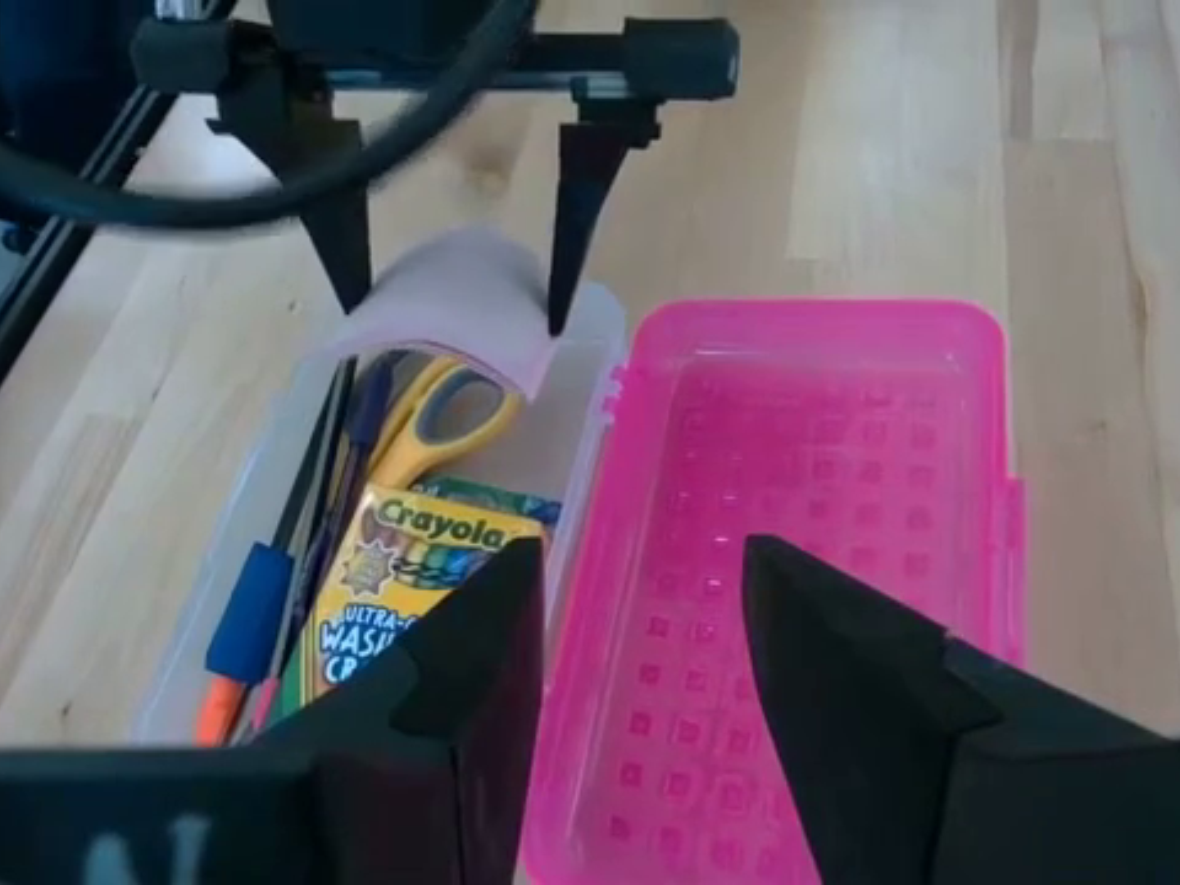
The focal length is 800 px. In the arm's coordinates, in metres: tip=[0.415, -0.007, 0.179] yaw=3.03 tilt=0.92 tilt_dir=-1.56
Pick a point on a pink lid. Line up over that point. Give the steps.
Pink lid: pixel (905, 443)
Spot straight below the gripper: (700, 779)
Offset right in the picture: about 0.084 m
Offset up in the picture: about 0.114 m
Picture right, in the arm's axes = (cos(yaw), sin(yaw)) = (cos(3.03), sin(3.03)) = (-0.994, 0.111)
Picture up, in the arm's axes = (-sin(yaw), cos(yaw)) = (-0.111, -0.994)
Move = offset right * picture right + offset up * picture up = 0.084 * (-0.994, 0.111) + 0.114 * (-0.111, -0.994) = (-0.096, -0.104) m
Goal = tip + move = (0.415, -0.007) + (-0.096, -0.104) = (0.319, -0.111) m
Length of the move = sqrt((-0.096)^2 + (-0.104)^2) = 0.142 m
Lined up before the move (within 0.02 m)? 0.142 >= 0.02, so no
